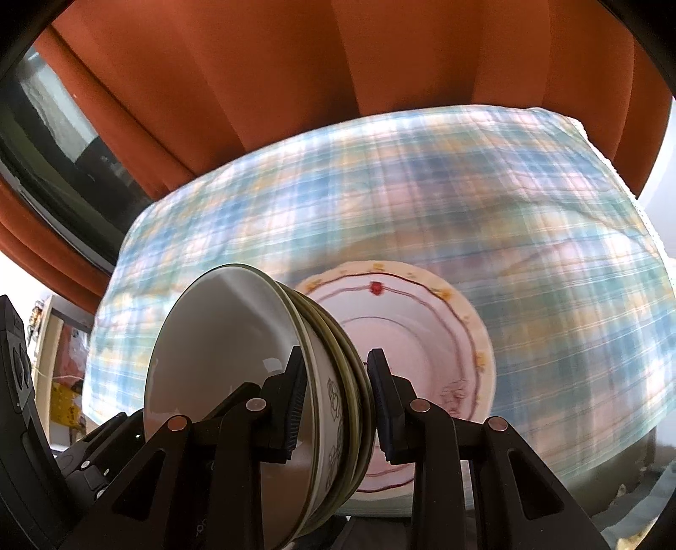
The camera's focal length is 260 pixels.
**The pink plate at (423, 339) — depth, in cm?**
20.1

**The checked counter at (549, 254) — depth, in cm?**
22.1

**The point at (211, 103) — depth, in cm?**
37.0

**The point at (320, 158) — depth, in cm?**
41.1

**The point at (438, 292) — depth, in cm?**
20.0

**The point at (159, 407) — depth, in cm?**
11.7

